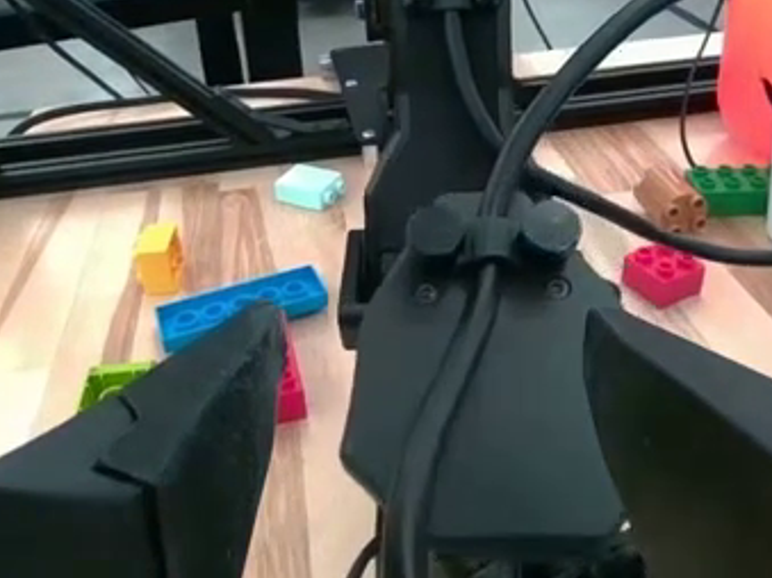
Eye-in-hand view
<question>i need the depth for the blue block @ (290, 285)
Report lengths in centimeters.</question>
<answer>Around 43.6 cm.</answer>
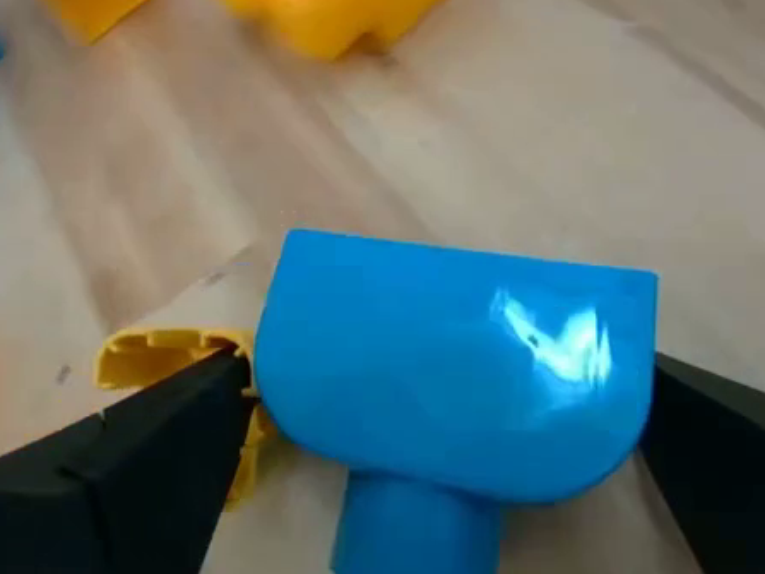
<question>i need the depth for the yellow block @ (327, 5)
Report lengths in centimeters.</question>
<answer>Around 14.4 cm.</answer>
